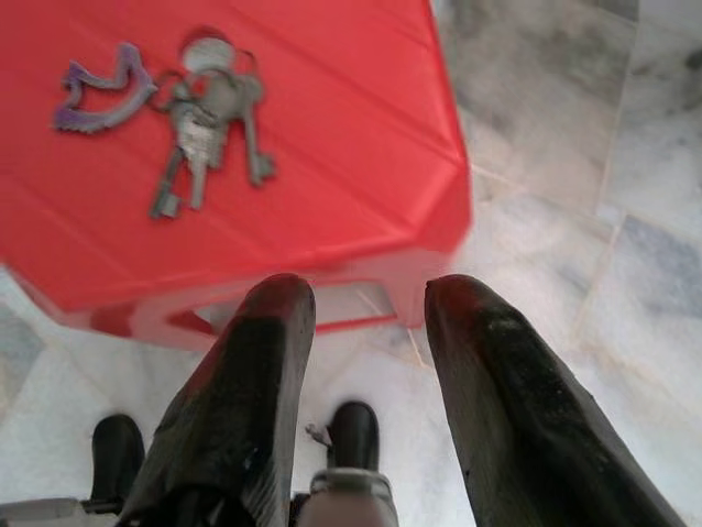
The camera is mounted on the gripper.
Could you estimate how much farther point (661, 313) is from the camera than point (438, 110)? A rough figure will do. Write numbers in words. Thirty-nine centimetres
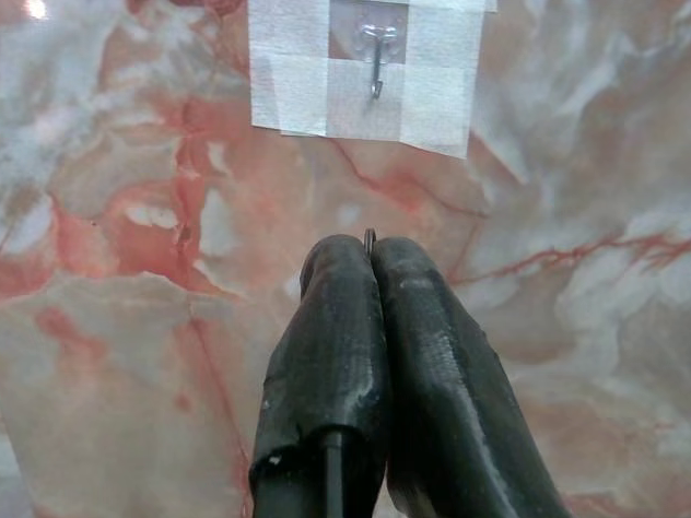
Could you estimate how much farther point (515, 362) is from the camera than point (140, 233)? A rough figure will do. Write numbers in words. Five centimetres
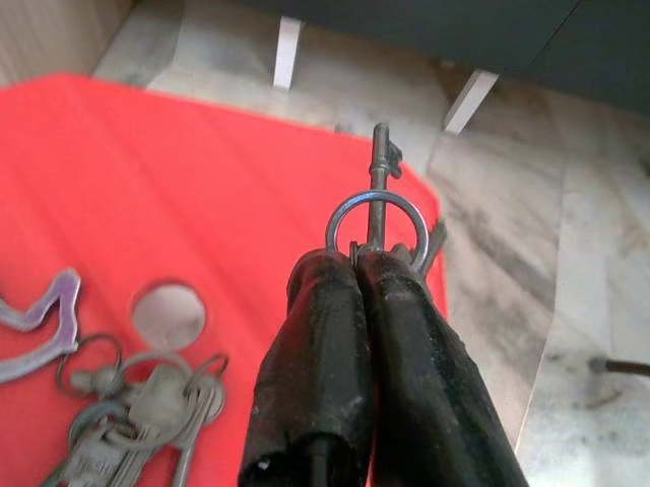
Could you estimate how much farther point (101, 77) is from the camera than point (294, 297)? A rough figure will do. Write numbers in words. Seventy centimetres
